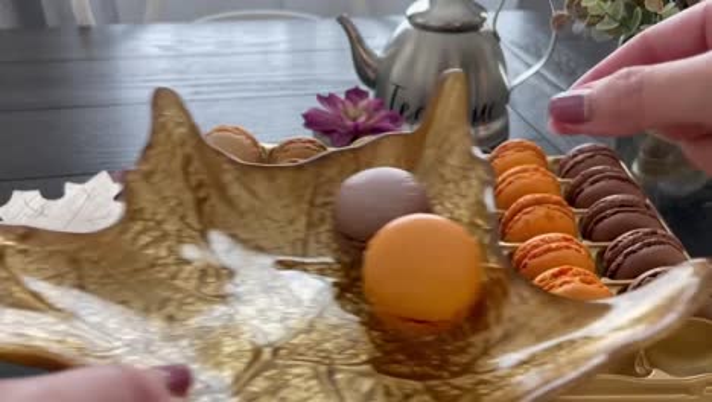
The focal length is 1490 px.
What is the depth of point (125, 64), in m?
1.28
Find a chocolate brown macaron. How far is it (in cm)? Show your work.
Pixel: (642, 253)
Edge pixels: (603, 261), (680, 244)
Span in pixels = sqrt((680 - 603)**2 + (261 - 244)**2) = 79 px
Real span ~ 4.8 cm
Distance from the camera = focal length * real span / span in pixels = 1490 * 4.8 / 79 = 90.5 cm
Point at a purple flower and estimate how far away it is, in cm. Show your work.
Pixel: (350, 118)
Edge pixels: (301, 116), (402, 118)
Span in pixels = sqrt((402 - 301)**2 + (118 - 116)**2) = 101 px
Real span ~ 7.2 cm
Distance from the camera = focal length * real span / span in pixels = 1490 * 7.2 / 101 = 106.2 cm
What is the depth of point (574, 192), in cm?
100.2
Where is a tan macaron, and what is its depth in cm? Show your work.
Pixel: (236, 143)
Edge pixels: (209, 133), (265, 156)
Span in pixels = sqrt((265 - 209)**2 + (156 - 133)**2) = 61 px
Real span ~ 4.2 cm
Distance from the camera = focal length * real span / span in pixels = 1490 * 4.2 / 61 = 102.6 cm
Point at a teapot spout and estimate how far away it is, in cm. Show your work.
Pixel: (361, 52)
Edge pixels: (344, 15), (375, 86)
Span in pixels = sqrt((375 - 344)**2 + (86 - 15)**2) = 77 px
Real span ~ 5.9 cm
Distance from the camera = focal length * real span / span in pixels = 1490 * 5.9 / 77 = 114.2 cm
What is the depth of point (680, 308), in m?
0.75
